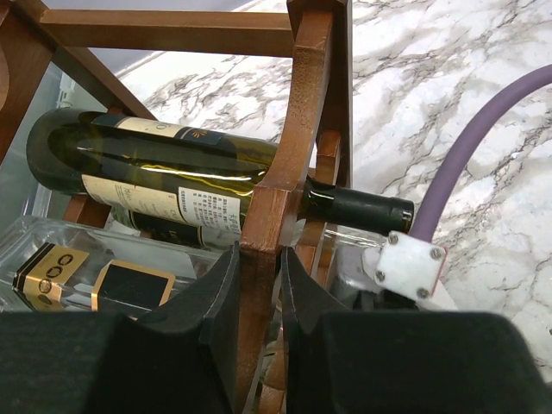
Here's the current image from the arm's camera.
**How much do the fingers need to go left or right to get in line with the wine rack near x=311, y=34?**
right: 2.2 cm

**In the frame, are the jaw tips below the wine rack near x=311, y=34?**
yes

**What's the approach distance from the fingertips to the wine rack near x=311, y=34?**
approx. 8.4 cm

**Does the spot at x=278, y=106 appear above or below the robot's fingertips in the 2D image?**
above

